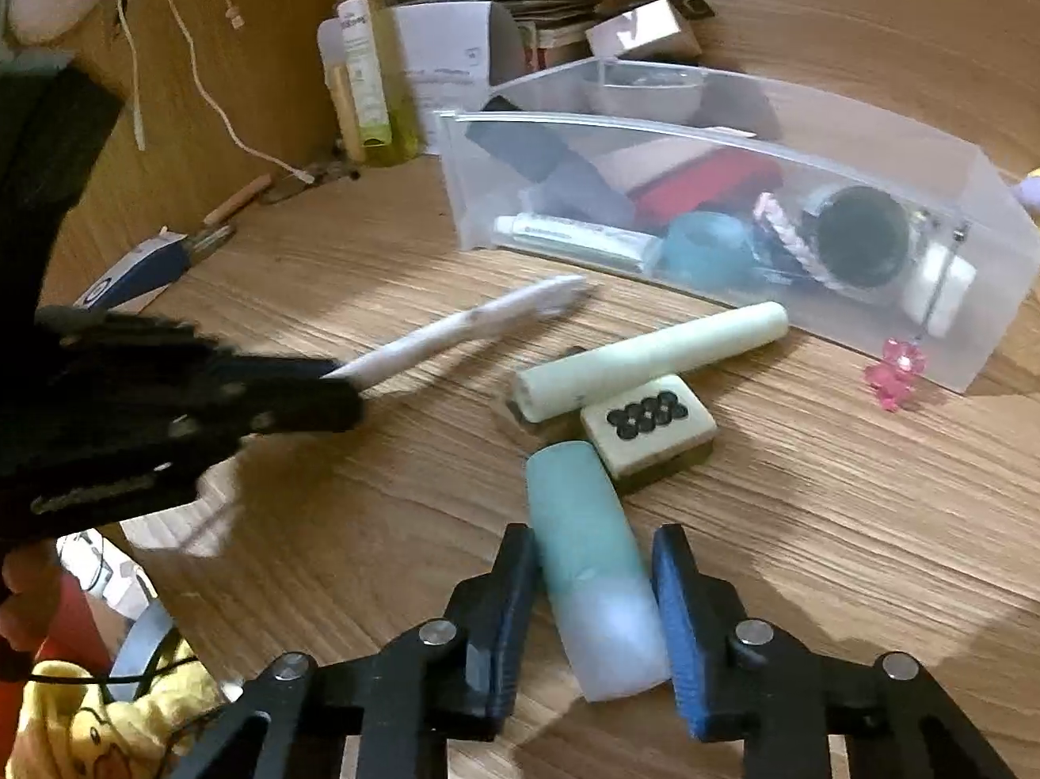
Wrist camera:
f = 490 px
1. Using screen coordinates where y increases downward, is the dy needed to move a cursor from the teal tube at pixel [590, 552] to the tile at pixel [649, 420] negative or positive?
negative
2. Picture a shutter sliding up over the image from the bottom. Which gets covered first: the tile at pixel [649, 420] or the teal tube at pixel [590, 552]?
the teal tube
